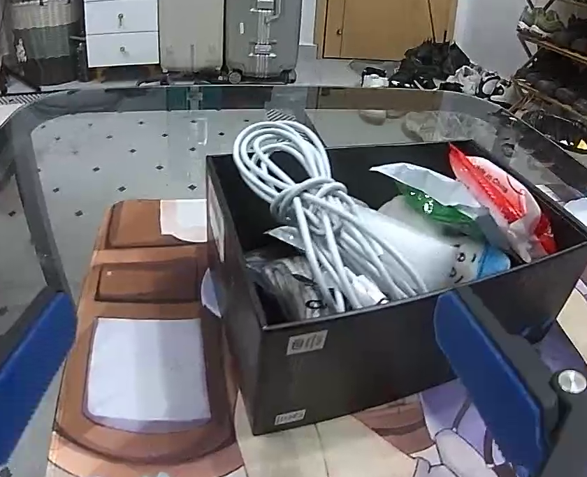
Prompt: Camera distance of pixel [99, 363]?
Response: Maybe 0.188 meters.

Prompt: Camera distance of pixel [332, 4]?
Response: Maybe 2.156 meters.

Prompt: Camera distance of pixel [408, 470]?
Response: Maybe 0.161 meters.

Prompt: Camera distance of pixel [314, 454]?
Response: Maybe 0.167 meters.

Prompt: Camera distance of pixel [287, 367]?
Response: Maybe 0.150 meters.

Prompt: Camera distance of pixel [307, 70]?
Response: Maybe 2.111 meters.

